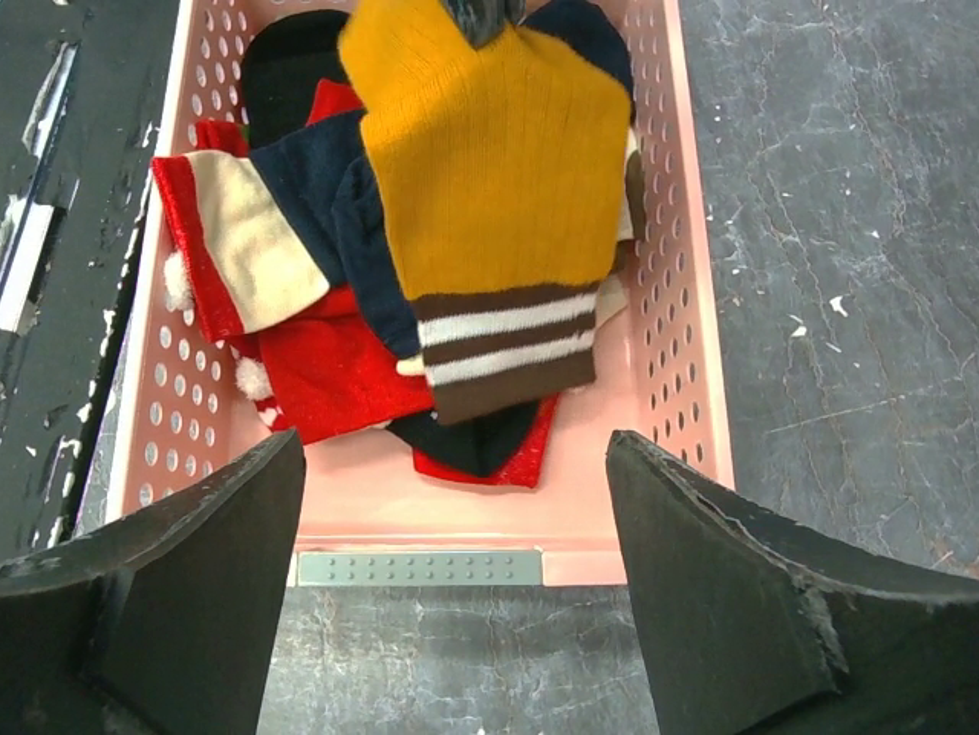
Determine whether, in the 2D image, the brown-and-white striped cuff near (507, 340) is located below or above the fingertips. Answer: The brown-and-white striped cuff near (507, 340) appears above the fingertips in the 2D image.
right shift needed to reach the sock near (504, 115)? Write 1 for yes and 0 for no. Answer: 1
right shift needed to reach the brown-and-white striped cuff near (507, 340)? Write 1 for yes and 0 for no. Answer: 1
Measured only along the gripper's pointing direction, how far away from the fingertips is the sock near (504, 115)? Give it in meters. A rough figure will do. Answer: Roughly 0.10 meters.
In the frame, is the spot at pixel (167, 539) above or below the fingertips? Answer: The spot at pixel (167, 539) appears below the fingertips in the frame.
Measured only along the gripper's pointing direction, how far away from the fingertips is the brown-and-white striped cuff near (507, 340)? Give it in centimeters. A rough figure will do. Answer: About 9 centimeters, forward only.
